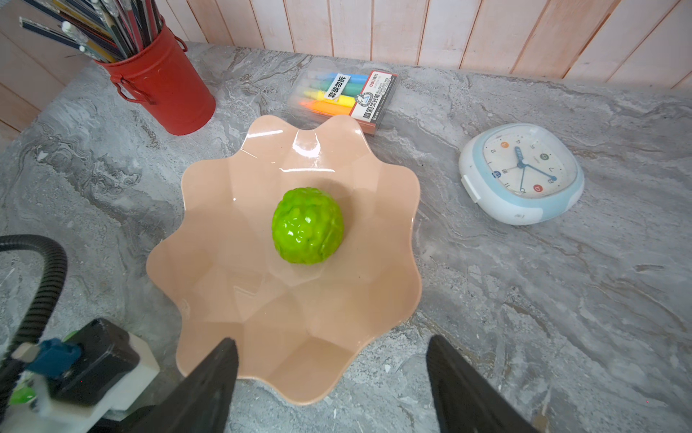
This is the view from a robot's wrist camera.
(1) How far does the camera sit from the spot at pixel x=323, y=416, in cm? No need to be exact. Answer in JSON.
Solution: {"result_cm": 21}
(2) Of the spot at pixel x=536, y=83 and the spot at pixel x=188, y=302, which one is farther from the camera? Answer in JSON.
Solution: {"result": "spot at pixel x=536, y=83"}
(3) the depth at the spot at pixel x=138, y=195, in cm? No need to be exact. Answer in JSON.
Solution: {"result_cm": 35}
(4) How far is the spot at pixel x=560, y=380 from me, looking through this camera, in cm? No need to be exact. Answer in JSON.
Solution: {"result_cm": 20}
